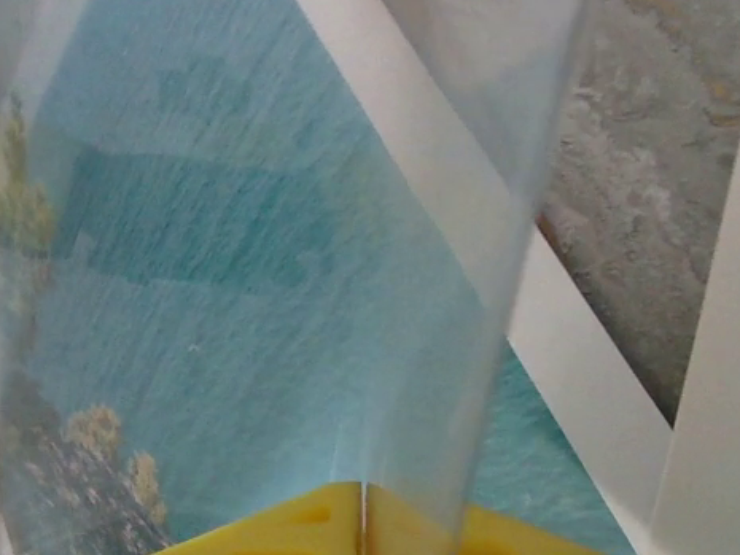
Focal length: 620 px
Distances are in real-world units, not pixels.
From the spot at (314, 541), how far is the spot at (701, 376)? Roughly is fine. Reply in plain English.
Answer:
6 cm
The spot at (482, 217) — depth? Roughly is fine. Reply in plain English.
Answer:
Approximately 11 cm.
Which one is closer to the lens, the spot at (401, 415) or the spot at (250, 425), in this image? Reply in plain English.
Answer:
That would be the spot at (401, 415).
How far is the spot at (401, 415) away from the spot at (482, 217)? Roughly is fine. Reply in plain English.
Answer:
Just about 4 cm.
